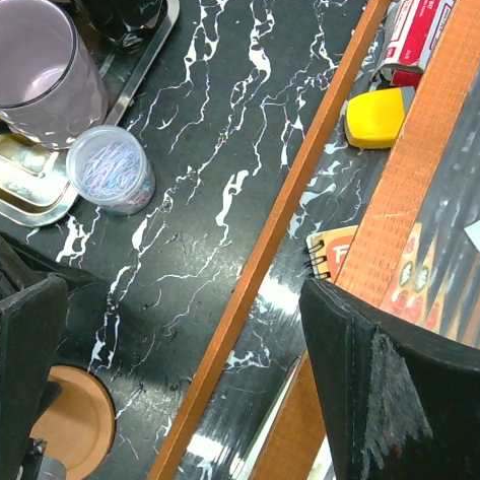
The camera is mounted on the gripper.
The approach depth from the fingertips to the red-and-white box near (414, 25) is about 0.239 m.
Taken left-right from the claw, the red-and-white box is located 0.176 m right.
The arm's lateral step to align the jaws with the purple-grey mug is 0.140 m left.
To be level with the purple-grey mug, the gripper must still advance 0.248 m.
